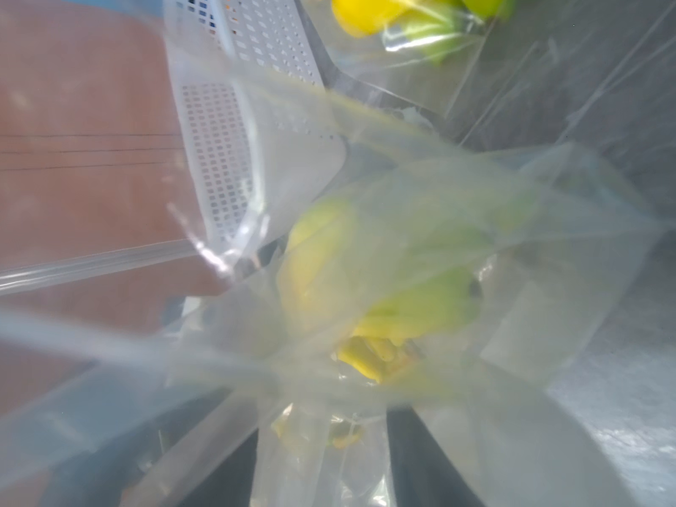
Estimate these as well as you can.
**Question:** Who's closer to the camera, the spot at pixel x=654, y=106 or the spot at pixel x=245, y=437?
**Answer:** the spot at pixel x=245, y=437

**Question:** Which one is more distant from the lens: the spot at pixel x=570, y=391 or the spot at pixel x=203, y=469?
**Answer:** the spot at pixel x=570, y=391

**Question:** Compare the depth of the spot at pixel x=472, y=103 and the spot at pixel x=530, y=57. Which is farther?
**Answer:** the spot at pixel x=472, y=103

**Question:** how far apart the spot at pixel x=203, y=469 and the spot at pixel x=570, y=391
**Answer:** 7.0 inches

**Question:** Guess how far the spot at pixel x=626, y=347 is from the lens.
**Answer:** 5.3 inches

